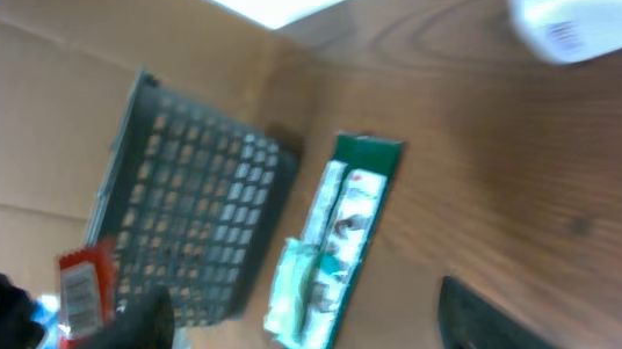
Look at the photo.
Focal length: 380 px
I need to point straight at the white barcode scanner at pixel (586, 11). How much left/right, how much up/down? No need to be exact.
right by 19 cm, then up by 7 cm
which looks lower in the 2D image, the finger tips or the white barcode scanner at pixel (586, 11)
the finger tips
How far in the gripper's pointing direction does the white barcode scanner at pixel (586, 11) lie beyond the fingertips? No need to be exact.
19 cm
